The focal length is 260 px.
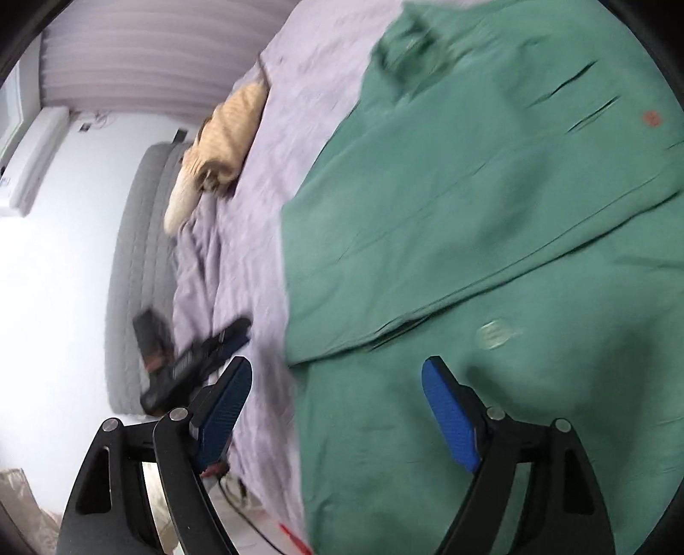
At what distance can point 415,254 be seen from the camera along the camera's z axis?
0.17m

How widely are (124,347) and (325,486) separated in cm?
119.7

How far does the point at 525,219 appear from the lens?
0.11m

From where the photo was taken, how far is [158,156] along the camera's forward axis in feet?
3.85

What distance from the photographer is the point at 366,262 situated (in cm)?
20.6

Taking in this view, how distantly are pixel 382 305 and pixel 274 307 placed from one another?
0.23m

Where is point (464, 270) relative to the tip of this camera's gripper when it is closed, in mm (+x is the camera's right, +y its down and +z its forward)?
(70, -48, 7)

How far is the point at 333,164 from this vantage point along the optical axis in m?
0.24

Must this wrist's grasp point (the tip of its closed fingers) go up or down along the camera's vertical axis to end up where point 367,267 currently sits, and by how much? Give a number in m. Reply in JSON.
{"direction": "up", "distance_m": 0.055}

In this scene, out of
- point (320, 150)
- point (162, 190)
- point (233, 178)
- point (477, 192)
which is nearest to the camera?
point (477, 192)

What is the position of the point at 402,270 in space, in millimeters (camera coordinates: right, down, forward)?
(44, -14, 176)

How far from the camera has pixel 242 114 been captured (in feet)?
1.92

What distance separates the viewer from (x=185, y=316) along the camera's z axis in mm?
753

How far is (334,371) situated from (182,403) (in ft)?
0.57

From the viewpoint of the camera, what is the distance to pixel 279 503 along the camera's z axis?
1.045ft

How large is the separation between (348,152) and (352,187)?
0.130ft

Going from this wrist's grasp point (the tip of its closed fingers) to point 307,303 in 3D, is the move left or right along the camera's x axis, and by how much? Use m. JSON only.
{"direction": "left", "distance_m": 0.033}

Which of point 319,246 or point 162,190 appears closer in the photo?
point 319,246

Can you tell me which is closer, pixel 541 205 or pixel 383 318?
pixel 541 205

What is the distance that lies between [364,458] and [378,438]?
1.06 inches

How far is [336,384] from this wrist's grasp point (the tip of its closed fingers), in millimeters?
110

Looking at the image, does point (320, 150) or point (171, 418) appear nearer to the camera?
point (171, 418)

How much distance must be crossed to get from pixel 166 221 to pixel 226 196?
17.75 inches

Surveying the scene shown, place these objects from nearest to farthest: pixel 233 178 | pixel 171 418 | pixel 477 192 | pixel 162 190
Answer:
pixel 171 418
pixel 477 192
pixel 233 178
pixel 162 190

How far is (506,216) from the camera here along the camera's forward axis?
0.12 metres

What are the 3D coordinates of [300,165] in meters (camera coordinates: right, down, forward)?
(-0.052, -0.175, 0.335)

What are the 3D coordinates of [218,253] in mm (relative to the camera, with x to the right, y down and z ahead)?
(-379, -119, 773)
